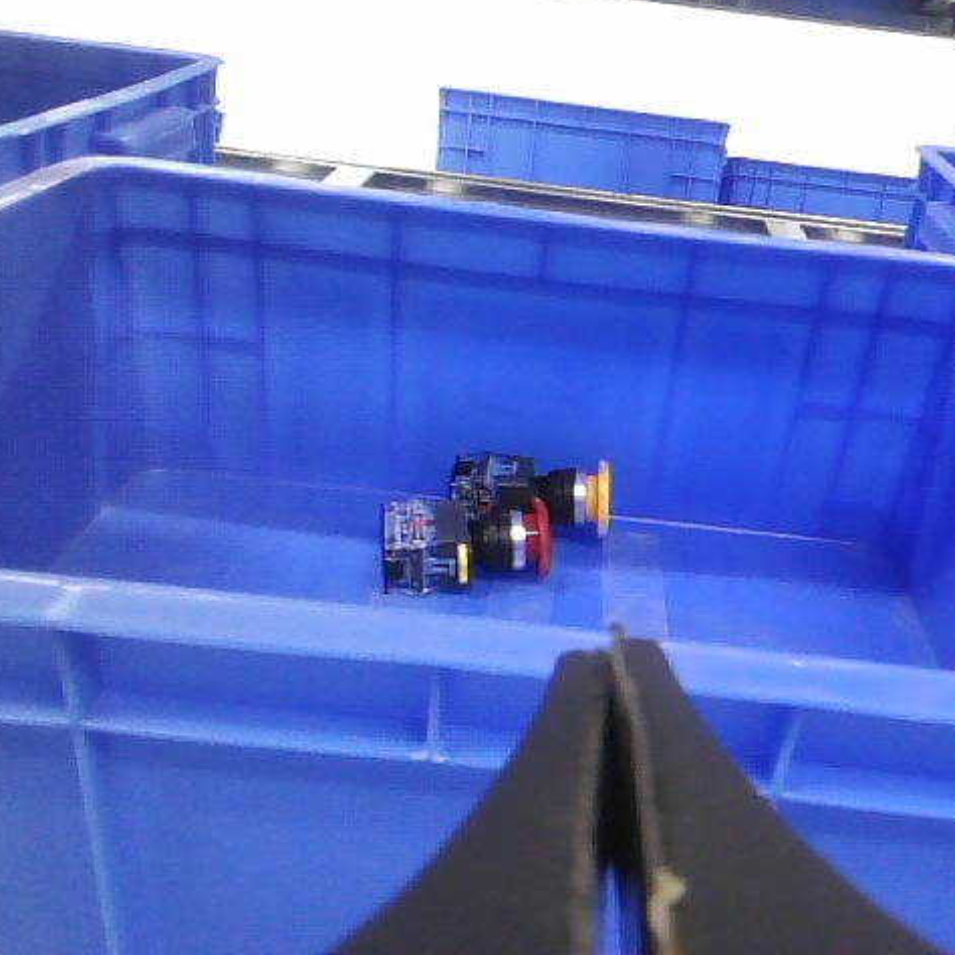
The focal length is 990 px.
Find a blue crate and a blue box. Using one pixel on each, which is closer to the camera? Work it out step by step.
Blue crate: at (538, 140), depth ≈ 148.4 cm
Blue box: at (5, 83), depth ≈ 75.3 cm
Comparison: 75.3 < 148.4
Closer: blue box
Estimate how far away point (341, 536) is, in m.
0.491
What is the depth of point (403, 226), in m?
0.461
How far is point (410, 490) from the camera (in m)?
0.526
